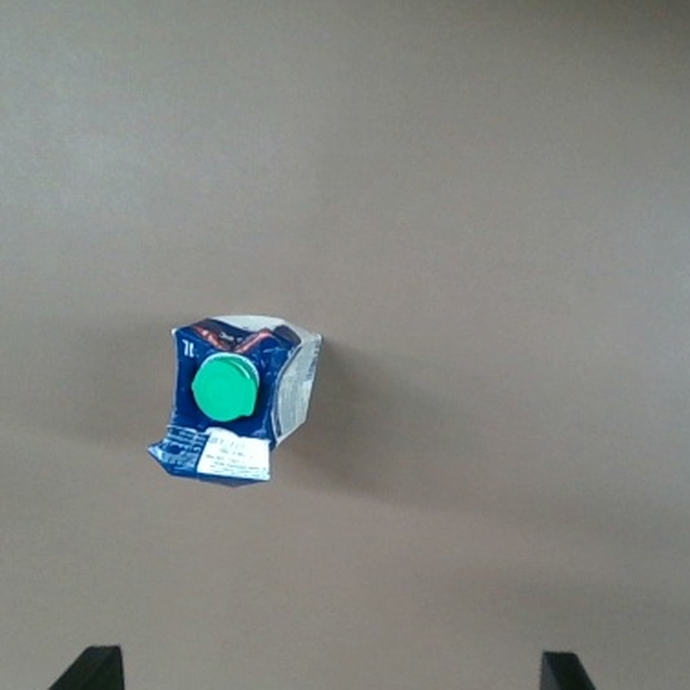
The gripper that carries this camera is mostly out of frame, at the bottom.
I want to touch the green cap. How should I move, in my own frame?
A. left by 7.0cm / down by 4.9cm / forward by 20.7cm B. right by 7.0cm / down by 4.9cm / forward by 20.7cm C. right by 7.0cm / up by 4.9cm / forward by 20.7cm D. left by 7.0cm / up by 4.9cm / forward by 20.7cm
D. left by 7.0cm / up by 4.9cm / forward by 20.7cm
